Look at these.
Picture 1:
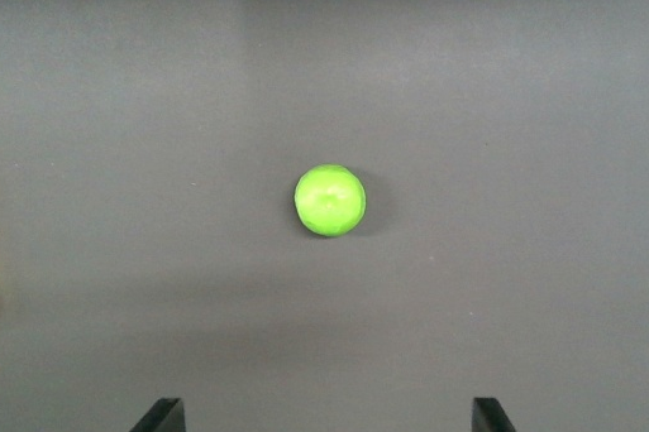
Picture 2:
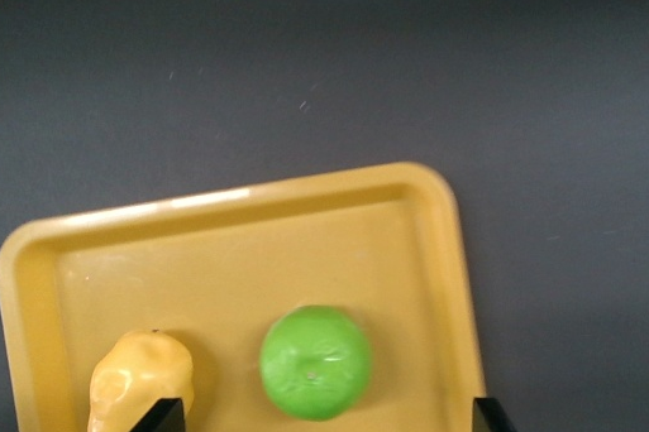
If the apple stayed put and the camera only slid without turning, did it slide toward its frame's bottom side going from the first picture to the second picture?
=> no
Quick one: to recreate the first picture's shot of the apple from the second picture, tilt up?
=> no
